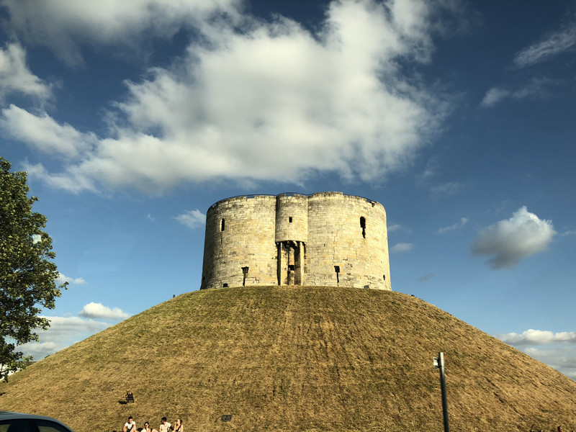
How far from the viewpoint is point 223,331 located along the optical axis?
3709 centimetres

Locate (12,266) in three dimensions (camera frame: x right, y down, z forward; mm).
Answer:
(-15500, 2857, 23266)

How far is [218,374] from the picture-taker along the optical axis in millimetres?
30453

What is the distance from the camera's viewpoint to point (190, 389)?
28.6 m

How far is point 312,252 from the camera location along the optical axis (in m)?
49.8

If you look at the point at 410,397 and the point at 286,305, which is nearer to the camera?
the point at 410,397

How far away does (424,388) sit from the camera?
28.3 metres

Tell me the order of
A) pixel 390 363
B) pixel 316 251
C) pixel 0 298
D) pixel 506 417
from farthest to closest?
pixel 316 251
pixel 390 363
pixel 506 417
pixel 0 298

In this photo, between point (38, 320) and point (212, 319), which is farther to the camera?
point (212, 319)

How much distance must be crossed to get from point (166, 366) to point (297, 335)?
11.0 metres

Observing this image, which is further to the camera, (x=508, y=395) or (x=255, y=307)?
(x=255, y=307)

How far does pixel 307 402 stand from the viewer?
26922 mm

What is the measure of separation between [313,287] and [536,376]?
22.1m

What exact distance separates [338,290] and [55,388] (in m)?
27.8

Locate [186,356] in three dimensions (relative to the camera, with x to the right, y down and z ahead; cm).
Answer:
(-824, 1133, 3344)

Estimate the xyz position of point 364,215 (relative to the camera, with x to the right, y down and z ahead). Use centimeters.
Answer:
(974, -5, 5250)

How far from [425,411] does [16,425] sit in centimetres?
2493

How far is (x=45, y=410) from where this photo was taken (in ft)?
89.7

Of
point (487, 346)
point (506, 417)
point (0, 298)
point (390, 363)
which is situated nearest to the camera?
point (0, 298)

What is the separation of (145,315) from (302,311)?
1694 cm

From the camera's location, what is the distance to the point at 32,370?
35.6 m

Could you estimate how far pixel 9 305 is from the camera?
23031 mm

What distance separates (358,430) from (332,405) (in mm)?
2838
